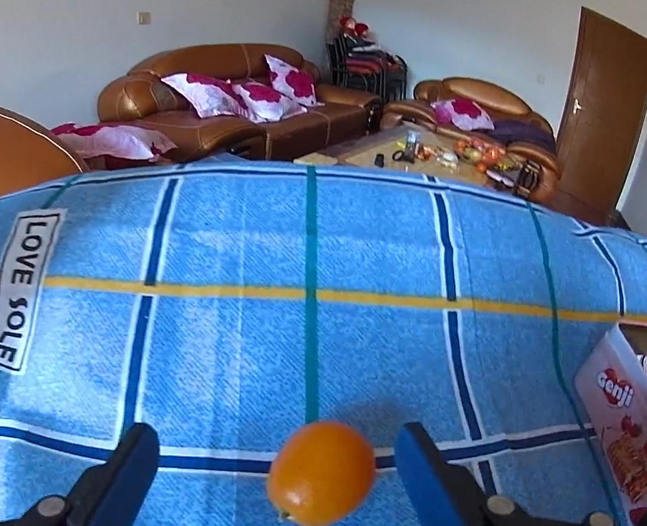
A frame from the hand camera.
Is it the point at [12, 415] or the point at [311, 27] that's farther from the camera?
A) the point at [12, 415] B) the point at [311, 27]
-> B) the point at [311, 27]
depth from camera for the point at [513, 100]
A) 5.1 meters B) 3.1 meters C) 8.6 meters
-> B) 3.1 meters
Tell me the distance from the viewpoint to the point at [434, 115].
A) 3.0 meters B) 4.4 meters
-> A) 3.0 meters
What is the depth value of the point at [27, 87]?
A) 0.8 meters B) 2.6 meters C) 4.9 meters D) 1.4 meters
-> D) 1.4 meters
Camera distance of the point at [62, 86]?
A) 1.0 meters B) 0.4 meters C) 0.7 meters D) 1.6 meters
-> D) 1.6 meters
